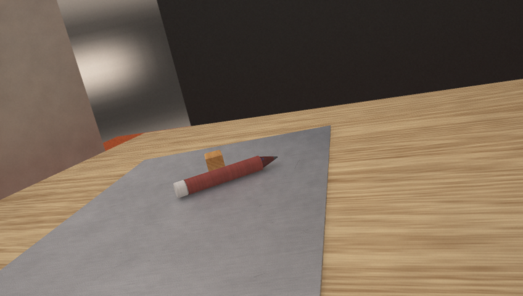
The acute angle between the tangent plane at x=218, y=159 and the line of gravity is 1 deg.
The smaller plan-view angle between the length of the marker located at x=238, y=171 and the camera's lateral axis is 21 deg.
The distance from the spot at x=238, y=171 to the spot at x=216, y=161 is 0.05m.
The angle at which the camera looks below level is 14 deg.
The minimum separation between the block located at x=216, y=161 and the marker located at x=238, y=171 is 0.03m.
